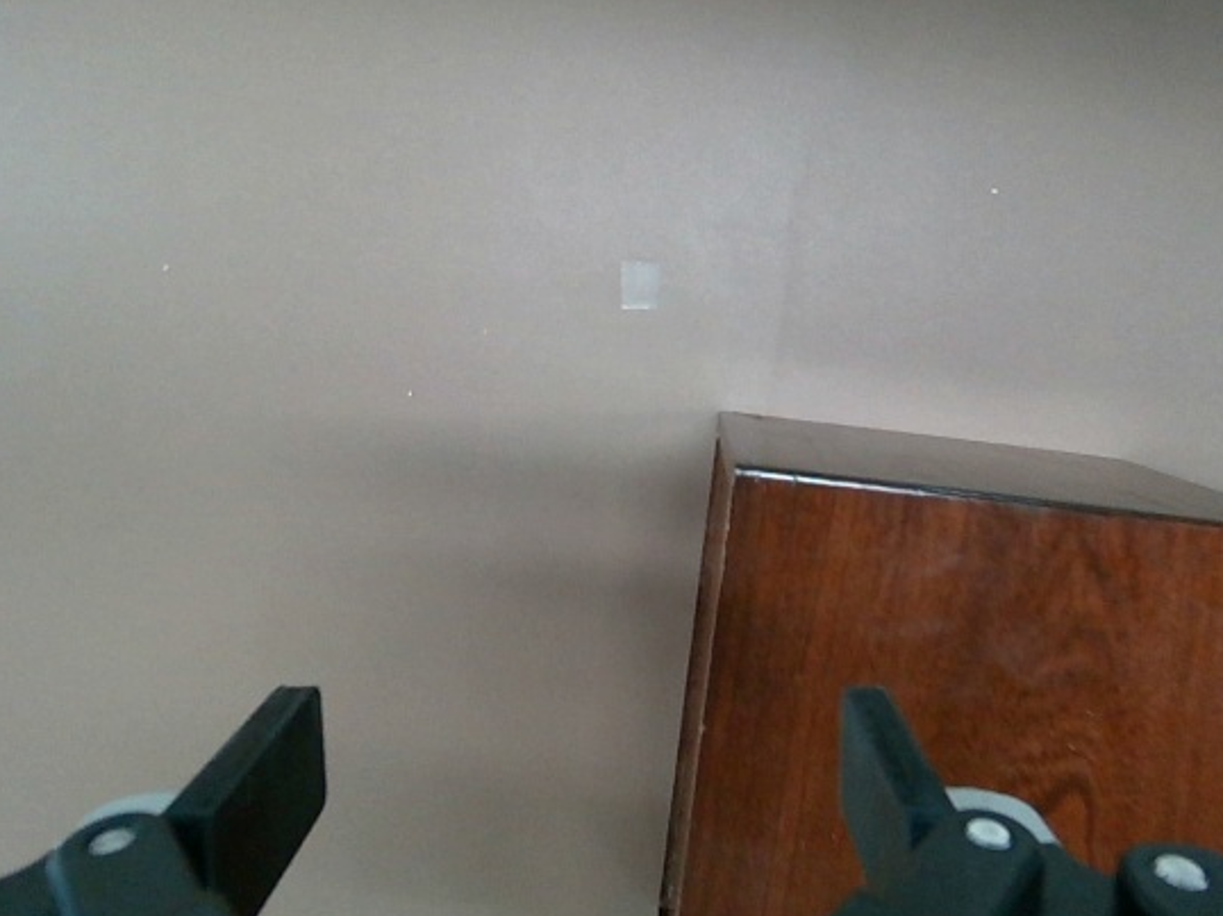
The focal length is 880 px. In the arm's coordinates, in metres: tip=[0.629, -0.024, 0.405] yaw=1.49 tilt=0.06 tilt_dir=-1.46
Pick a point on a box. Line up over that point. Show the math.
Box: pixel (1019, 676)
Spot straight below the gripper: (661, 419)
Offset right in the picture ≈ 0.154 m
Offset up in the picture ≈ -0.080 m
Picture right, in the arm's axes = (cos(yaw), sin(yaw)) = (cos(1.49), sin(1.49)) = (0.081, 0.997)
Picture up, in the arm's axes = (-sin(yaw), cos(yaw)) = (-0.997, 0.081)
Move = offset right × picture right + offset up × picture up = 0.154 × (0.081, 0.997) + (-0.080) × (-0.997, 0.081) = (0.092, 0.147) m
Target = tip + move = (0.629, -0.024) + (0.092, 0.147) = (0.721, 0.123) m
Distance to move = √(0.092² + 0.147²) = 0.173 m
Already lined up (within 0.02 m)? 0.173 ≥ 0.02, so no
